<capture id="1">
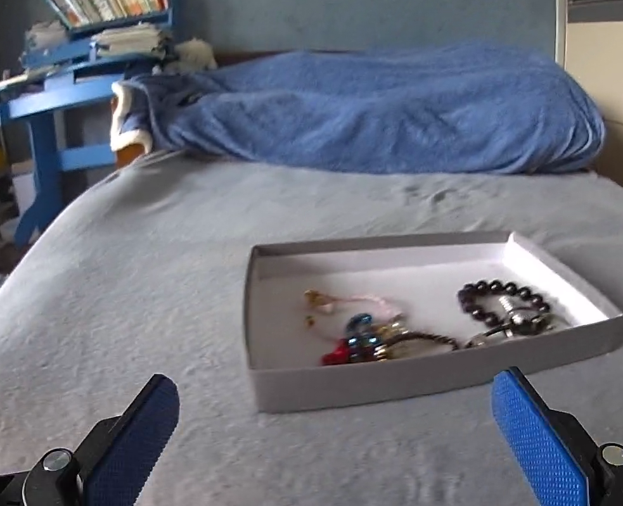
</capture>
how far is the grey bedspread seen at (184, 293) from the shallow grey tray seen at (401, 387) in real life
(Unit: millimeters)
Just about 230 mm.
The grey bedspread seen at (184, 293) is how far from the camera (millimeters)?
Close to 366 mm.
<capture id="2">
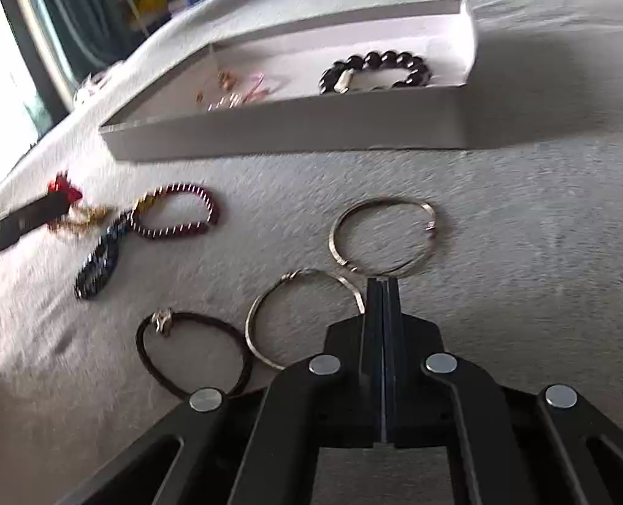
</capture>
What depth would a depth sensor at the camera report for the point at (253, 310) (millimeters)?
That's 154 mm.
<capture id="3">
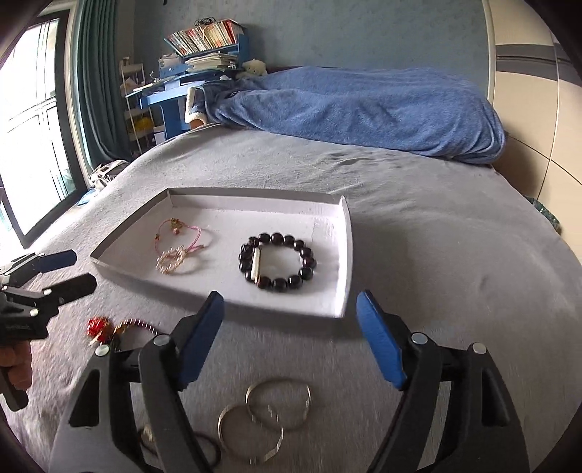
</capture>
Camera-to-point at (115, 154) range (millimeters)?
Maybe 1380 mm.
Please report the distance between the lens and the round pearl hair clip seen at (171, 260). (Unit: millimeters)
I'd estimate 248 mm.
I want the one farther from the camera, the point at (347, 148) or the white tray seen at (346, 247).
The point at (347, 148) is the more distant one.
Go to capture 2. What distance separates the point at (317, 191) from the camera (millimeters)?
Depth: 194 mm.
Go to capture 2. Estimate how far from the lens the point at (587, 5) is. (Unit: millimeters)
I'd estimate 289 mm.
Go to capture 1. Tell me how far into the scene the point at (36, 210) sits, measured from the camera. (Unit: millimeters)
It's about 1469 mm away.
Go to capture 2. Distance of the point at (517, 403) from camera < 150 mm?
Yes.
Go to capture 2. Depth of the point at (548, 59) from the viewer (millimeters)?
Its depth is about 224 mm.
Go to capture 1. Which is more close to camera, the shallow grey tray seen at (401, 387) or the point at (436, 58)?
The shallow grey tray seen at (401, 387) is nearer.
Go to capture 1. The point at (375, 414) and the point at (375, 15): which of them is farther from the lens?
The farther one is the point at (375, 15).
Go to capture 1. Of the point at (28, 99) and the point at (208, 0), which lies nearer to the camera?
It's the point at (28, 99).
